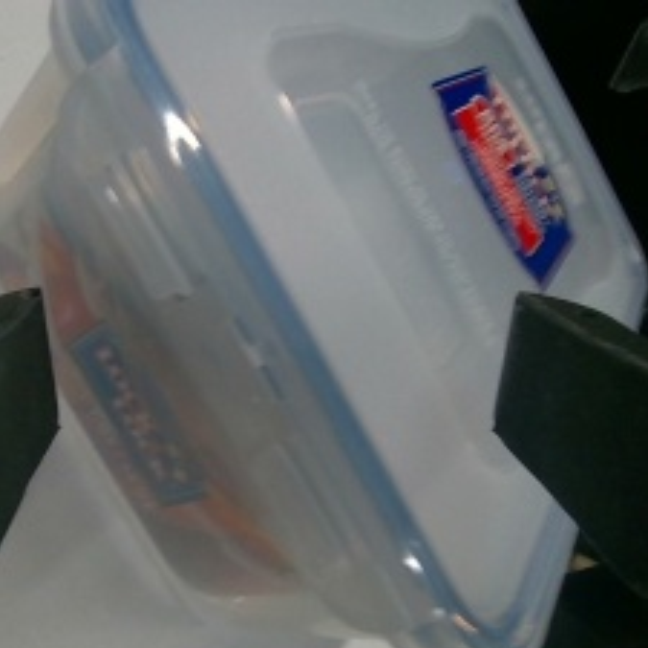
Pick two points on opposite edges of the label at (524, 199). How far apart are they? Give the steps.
Actual size ≈ 5.2 cm
Opposite edges: (463, 76), (558, 267)
Size in the image = √((558 − 463)² + (267 − 76)²) = 213 px
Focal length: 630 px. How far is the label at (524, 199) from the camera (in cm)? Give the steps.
Distance from the camera = focal length × actual size ÷ size in the image = 630 × 5.2 ÷ 213 = 15.4 cm
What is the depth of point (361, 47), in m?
0.119
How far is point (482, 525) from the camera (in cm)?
9.9
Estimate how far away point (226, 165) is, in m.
0.084
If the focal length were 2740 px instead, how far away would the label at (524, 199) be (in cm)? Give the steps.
Distance from the camera = focal length × actual size ÷ size in the image = 2740 × 5.2 ÷ 213 = 66.9 cm
